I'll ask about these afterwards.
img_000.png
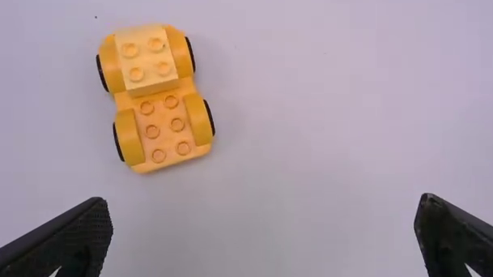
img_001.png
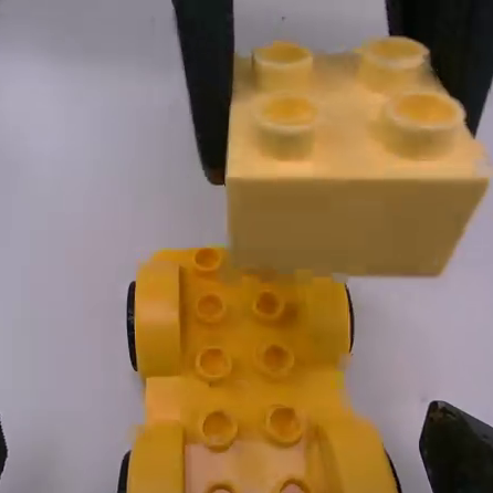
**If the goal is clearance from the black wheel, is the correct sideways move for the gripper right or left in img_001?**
Right.

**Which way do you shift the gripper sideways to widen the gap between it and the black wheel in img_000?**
Right.

